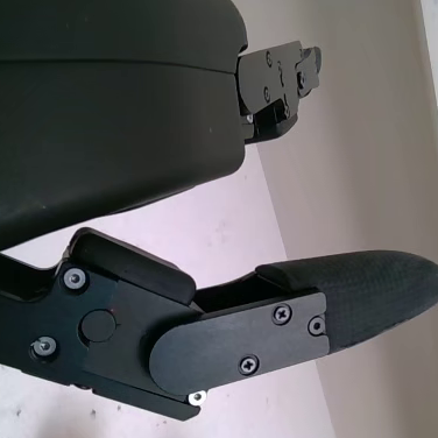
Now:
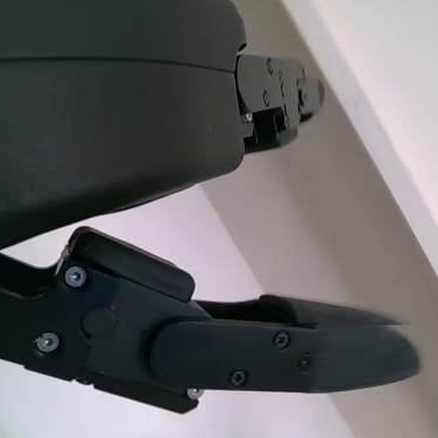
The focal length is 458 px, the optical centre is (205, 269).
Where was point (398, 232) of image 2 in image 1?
[435, 165]
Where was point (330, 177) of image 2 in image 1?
[387, 77]
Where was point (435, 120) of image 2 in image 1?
out of view
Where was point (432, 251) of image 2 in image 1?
out of view
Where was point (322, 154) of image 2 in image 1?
[389, 46]
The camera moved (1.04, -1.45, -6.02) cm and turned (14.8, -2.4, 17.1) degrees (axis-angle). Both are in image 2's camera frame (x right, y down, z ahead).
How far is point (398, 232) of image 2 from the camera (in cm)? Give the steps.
Match in image 1: (435, 165)
Lens distortion: small
Without the rotation = (435, 165) rotated by (-14.8, 2.4, -17.1) degrees = (426, 218)
Disparity in x = 426 - 398 = 28 px
Pixels from centre = 426 - 205 = 221 px
Depth = (focal length × move right - pixels from centre × move ahead) / disparity = (458 × 1.04 - 221 × (-6.02)) / 28 = (476.32 - (-1330.42)) / 28 = 1806.74 / 28 = 64.5 cm
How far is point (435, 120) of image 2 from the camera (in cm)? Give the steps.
Match in image 1: out of view, so can't triangulate
Depth ≈ 60.7 cm
